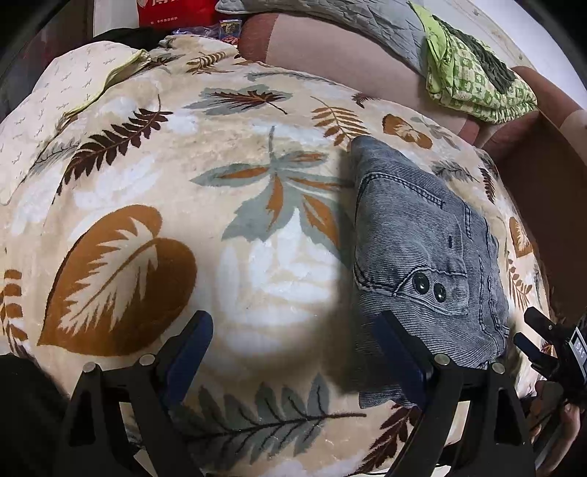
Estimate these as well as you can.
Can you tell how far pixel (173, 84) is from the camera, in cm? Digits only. 25.8
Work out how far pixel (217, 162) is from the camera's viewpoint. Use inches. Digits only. 8.0
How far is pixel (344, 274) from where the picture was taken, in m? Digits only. 0.175
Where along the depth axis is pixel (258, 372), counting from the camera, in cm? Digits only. 12.5
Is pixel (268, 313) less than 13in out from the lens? Yep
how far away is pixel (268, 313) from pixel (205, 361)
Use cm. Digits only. 5.3
